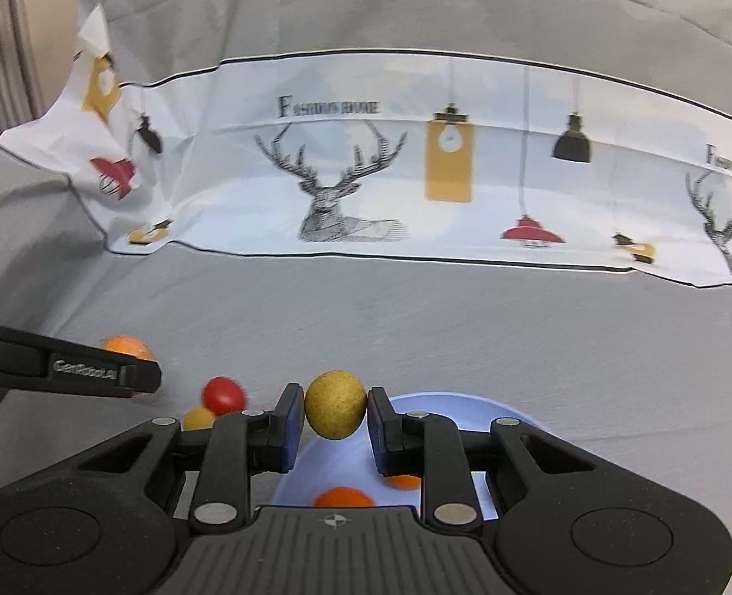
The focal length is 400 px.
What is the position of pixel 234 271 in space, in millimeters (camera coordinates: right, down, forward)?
(-138, -28, 415)

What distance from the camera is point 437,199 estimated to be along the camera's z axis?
0.516m

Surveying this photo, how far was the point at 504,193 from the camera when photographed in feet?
1.680

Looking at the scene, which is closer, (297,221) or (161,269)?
(161,269)

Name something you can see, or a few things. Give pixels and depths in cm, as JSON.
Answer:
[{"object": "red tomato", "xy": [222, 393], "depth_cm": 27.8}, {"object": "yellow-green fruit", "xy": [333, 403], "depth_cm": 13.2}, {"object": "grey cloth", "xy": [449, 338], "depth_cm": 34.9}, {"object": "white deer-print sheet", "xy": [394, 175], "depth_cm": 52.5}, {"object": "small yellow fruit", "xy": [198, 417], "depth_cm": 26.1}]

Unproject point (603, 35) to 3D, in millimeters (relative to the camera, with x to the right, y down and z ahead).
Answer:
(322, -343, 389)

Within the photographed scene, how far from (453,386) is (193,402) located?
0.672ft

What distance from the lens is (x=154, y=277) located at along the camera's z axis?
39.9cm

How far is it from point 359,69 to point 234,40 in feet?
0.563

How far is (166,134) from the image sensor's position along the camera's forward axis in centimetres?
48.6

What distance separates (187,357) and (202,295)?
0.263 feet

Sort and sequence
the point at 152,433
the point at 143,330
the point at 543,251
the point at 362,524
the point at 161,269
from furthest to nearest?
the point at 543,251
the point at 161,269
the point at 143,330
the point at 152,433
the point at 362,524

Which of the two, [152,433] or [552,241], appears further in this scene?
[552,241]

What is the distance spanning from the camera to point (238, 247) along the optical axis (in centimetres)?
45.0

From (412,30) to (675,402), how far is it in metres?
0.498

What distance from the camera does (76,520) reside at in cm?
4.4

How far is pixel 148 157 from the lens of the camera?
0.483 meters

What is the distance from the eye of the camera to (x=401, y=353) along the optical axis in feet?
1.105
